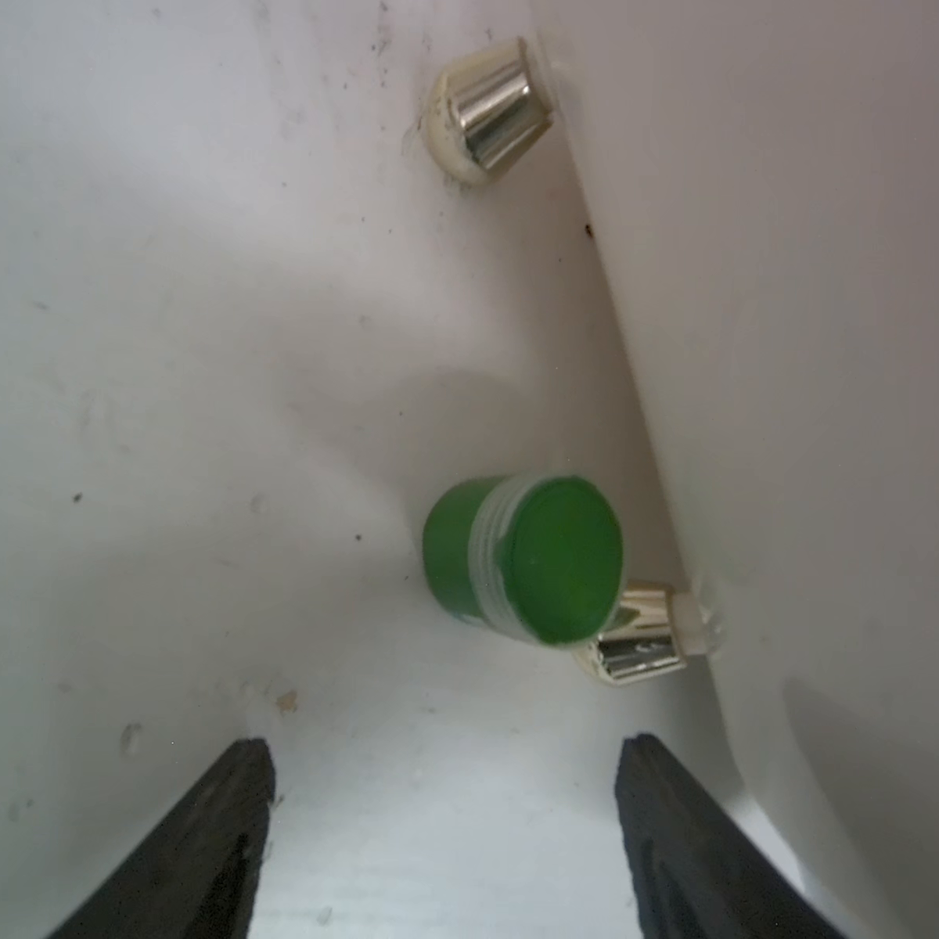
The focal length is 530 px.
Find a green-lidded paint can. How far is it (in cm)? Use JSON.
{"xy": [523, 545], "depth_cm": 9.6}
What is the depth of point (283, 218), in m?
0.112
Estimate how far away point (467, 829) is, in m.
0.123
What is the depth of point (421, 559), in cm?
12.3
